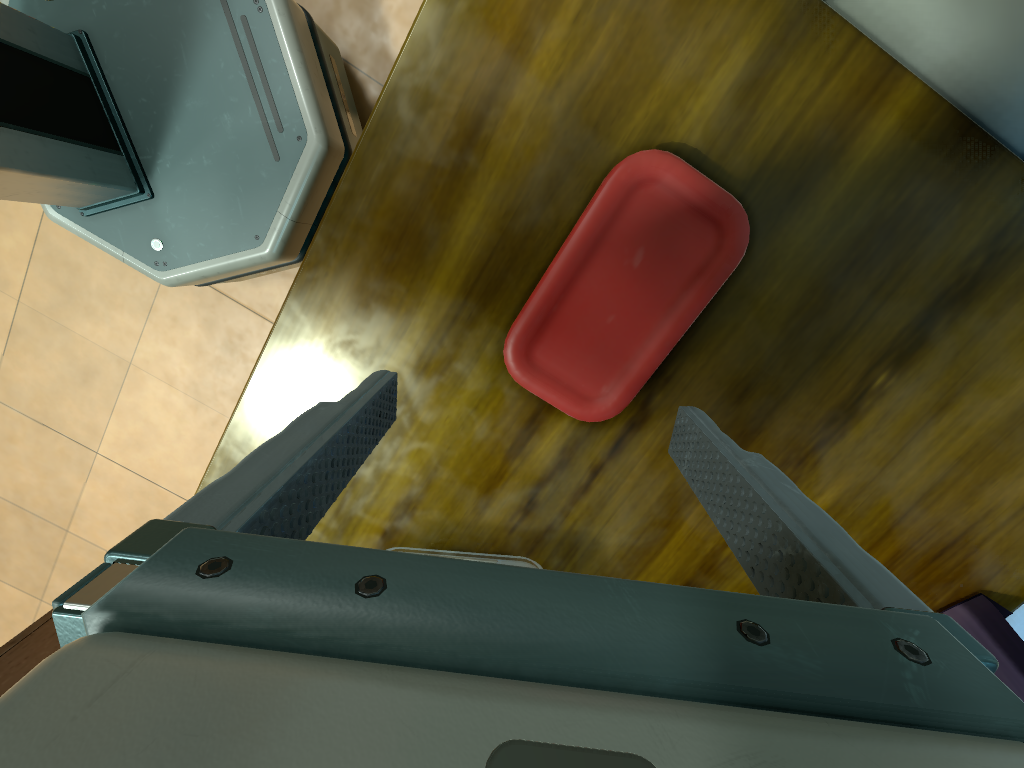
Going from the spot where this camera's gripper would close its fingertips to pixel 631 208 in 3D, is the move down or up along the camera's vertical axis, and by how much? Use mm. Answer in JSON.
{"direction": "up", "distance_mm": 120}

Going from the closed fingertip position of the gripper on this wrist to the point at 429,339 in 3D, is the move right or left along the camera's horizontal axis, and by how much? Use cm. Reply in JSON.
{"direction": "left", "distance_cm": 7.0}

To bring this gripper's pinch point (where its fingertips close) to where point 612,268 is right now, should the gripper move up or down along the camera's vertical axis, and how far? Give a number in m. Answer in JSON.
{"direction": "up", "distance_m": 0.087}

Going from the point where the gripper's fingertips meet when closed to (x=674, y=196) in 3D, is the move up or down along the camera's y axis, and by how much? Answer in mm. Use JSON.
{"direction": "up", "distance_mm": 126}

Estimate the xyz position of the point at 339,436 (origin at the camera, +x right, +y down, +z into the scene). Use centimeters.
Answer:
(-5.5, 1.7, 14.1)

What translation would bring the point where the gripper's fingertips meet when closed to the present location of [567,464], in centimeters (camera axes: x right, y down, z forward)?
(3.2, 4.9, 13.5)

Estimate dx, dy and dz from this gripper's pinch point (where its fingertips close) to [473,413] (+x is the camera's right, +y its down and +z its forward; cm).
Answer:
(-4.0, 0.9, 12.7)

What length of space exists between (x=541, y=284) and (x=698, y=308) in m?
0.101

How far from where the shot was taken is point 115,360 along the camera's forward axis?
1150 millimetres

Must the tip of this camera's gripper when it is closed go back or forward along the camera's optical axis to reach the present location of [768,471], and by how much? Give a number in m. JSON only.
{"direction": "back", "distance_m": 0.062}

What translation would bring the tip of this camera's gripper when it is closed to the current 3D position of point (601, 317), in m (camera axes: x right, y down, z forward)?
(0.048, -0.057, 0.086)

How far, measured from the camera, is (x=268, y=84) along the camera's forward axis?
0.725m

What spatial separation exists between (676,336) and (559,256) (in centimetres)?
9.2

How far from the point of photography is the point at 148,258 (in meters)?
0.812

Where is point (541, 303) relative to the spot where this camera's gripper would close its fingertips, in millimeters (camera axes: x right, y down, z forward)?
(9, -66, 82)

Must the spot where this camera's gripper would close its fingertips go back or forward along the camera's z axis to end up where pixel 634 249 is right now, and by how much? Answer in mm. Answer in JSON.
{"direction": "forward", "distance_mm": 71}

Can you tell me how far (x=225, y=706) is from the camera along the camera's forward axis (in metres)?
0.049

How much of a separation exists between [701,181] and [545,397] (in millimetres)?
163

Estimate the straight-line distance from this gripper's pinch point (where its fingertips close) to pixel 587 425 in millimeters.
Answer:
135

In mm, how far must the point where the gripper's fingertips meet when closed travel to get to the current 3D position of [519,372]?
101
